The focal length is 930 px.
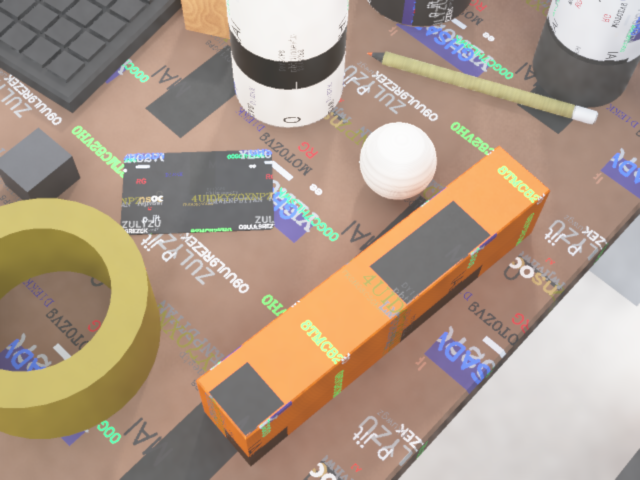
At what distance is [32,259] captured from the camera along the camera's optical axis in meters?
0.490

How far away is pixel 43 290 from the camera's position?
1.644 ft

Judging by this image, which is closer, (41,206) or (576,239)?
(41,206)

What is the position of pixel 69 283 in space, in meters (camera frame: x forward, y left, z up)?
(0.503, 0.136, -0.024)

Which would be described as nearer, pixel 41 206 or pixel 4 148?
pixel 41 206

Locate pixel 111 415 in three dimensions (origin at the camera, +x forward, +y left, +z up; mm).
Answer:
(468, 105, -88)

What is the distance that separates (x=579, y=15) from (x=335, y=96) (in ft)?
0.472

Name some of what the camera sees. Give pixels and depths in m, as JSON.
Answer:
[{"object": "box", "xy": [370, 305], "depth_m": 0.449}, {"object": "ball", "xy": [398, 161], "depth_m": 0.499}]

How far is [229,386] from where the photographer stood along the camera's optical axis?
428mm

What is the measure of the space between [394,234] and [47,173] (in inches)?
7.65

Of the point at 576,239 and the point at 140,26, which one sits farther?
the point at 140,26

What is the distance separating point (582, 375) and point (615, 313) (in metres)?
0.117

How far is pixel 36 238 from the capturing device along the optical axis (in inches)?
18.63

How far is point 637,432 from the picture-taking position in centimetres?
130.5

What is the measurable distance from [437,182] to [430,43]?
10.4cm

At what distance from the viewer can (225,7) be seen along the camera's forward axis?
56.3 cm

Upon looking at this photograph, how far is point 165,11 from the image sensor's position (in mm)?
583

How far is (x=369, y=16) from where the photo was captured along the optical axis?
1.965ft
